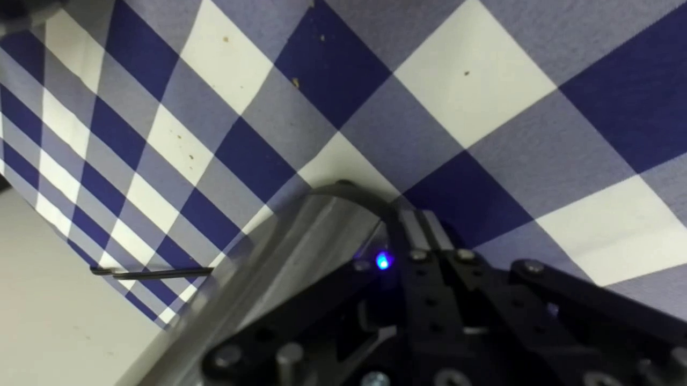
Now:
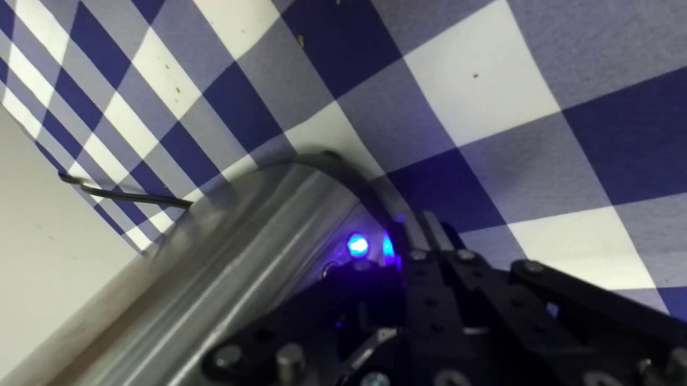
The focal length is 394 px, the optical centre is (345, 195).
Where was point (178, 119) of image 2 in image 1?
[194, 185]
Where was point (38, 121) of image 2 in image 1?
[68, 219]
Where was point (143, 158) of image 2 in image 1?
[166, 233]
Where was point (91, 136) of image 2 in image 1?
[117, 222]
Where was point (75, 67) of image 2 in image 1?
[98, 158]
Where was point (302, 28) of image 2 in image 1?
[296, 71]
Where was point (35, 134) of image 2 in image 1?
[66, 232]
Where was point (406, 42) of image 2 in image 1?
[392, 58]
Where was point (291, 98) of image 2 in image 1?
[297, 139]
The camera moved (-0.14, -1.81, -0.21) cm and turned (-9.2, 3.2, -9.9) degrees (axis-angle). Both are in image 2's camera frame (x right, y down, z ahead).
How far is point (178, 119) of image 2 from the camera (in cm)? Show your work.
Match in image 1: (194, 185)
Lens distortion: small
With the camera's turn undone = (194, 185) rotated by (9.2, -3.2, 9.9) degrees = (174, 91)
Shift in y = 91 - 119 = -28 px
Pixels from centre = 91 - 195 = -104 px
Depth = (focal length * move down - pixels from centre * move ahead) / shift = (394 * (-1.81) - (-104) * (-0.21)) / (-28) = (-713.14 - 21.84) / (-28) = -734.98 / (-28) = 26.2 cm
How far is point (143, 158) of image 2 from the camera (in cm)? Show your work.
Match in image 1: (166, 233)
Lens distortion: small
With the camera's turn undone = (166, 233) rotated by (9.2, -3.2, 9.9) degrees = (140, 136)
Shift in y = 136 - 158 = -22 px
Pixels from centre = 136 - 195 = -59 px
Depth = (focal length * move down - pixels from centre * move ahead) / shift = (394 * (-1.81) - (-59) * (-0.21)) / (-22) = (-713.14 - 12.39) / (-22) = -725.53 / (-22) = 33.0 cm
